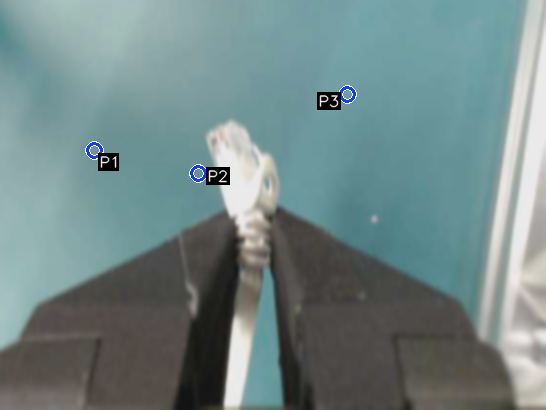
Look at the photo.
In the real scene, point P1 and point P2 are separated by 35 mm, point to point.
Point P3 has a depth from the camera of 212 mm.
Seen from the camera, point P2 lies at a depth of 206 mm.
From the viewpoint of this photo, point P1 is 206 mm away.
